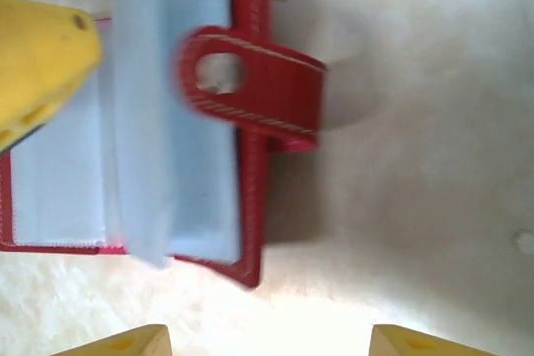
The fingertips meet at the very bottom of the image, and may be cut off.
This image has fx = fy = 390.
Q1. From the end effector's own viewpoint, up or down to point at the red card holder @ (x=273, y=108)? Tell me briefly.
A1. Needs to go up.

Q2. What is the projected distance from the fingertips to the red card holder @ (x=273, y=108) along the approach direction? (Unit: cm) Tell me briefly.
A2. Looks like 3.5 cm.

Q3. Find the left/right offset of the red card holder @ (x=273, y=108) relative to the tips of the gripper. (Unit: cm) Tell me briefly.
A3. Maybe 0.1 cm right.

